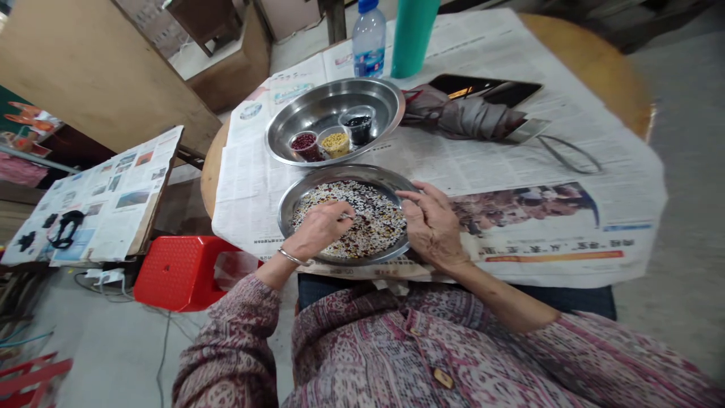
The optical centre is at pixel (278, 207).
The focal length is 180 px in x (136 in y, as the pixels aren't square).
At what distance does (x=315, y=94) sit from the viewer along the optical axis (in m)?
0.372

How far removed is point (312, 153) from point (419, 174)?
20.7 cm

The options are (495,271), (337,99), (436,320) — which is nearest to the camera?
(436,320)

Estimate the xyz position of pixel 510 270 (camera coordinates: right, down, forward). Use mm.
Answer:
(331, 119, 259)

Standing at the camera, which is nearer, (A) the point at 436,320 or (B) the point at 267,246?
(A) the point at 436,320

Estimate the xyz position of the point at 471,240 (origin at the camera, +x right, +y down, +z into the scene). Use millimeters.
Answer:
(286, 64, 271)

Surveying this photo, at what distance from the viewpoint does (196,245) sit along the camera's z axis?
2.026 ft

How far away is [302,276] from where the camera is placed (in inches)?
16.18

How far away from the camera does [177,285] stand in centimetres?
57.2

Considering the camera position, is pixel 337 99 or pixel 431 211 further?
pixel 337 99

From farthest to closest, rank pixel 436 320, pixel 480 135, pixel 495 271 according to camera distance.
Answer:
pixel 480 135 → pixel 495 271 → pixel 436 320

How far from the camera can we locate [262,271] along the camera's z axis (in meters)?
0.264

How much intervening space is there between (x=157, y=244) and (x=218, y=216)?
0.402 meters

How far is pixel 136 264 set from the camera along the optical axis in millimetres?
920

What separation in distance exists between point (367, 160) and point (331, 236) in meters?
0.244

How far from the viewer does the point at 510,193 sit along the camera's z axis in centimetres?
27.1

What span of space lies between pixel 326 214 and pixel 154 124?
5.385 ft

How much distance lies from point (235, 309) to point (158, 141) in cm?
124.2

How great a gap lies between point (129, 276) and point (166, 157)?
809 millimetres

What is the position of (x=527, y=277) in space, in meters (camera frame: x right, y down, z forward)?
(0.350, 0.130, 0.256)

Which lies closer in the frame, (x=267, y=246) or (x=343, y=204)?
(x=343, y=204)

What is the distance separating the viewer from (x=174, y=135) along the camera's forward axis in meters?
0.977

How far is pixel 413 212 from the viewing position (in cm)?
24.9
